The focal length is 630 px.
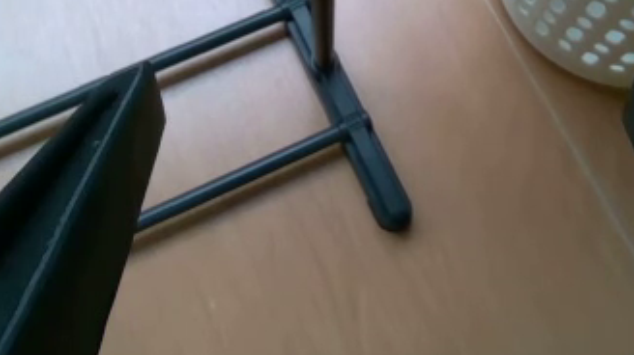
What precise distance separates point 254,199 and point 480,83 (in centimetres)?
31.7

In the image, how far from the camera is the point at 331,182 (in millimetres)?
760

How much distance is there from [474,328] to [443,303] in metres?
0.043

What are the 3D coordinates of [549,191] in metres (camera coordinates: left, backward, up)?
(-0.280, -0.750, -0.017)

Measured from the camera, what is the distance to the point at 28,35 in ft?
2.641

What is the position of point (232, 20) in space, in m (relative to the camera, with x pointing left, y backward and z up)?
(0.108, -0.801, 0.203)

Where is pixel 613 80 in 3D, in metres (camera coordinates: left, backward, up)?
(-0.339, -0.695, 0.111)

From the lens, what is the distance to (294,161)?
0.752 metres

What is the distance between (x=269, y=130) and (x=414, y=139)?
0.178 m

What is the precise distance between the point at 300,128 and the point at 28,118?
31.9cm

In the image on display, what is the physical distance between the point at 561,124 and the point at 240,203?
0.406m

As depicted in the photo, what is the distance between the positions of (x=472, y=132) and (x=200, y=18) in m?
0.375

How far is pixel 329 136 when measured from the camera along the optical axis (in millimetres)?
743

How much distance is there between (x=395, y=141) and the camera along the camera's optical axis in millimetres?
770

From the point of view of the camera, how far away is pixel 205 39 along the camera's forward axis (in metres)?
0.773

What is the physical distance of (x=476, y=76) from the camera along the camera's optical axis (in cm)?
78.9

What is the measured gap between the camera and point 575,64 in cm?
71.8

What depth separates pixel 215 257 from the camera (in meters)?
0.744
